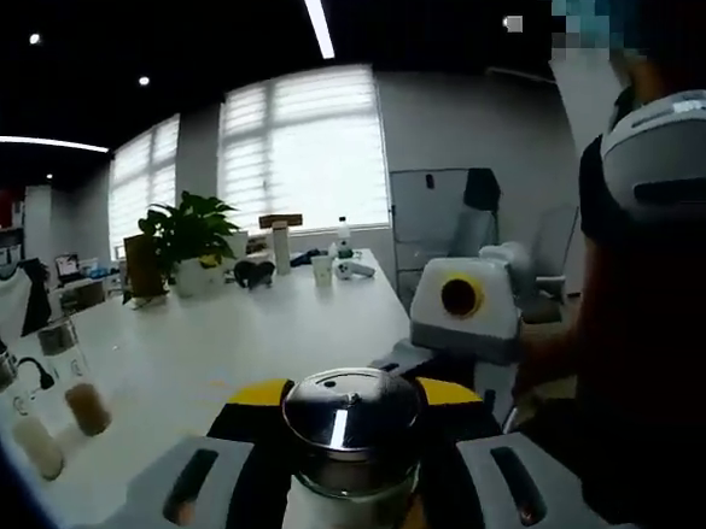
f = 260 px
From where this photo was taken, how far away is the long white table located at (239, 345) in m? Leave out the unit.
0.38
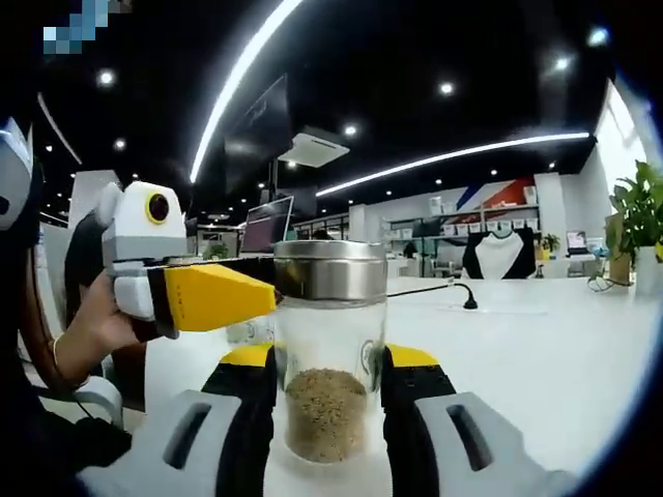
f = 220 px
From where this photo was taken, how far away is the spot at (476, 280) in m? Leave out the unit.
0.88
